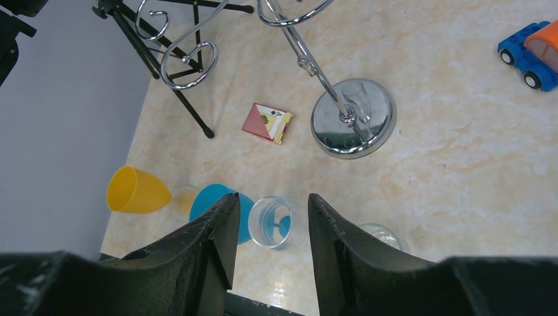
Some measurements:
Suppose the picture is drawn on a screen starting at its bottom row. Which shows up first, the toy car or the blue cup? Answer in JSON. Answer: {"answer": "the blue cup"}
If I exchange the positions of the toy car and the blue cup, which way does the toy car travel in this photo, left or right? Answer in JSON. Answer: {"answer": "left"}
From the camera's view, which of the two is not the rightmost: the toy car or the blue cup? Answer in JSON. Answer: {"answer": "the blue cup"}
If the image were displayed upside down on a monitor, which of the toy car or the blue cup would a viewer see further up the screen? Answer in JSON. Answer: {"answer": "the blue cup"}
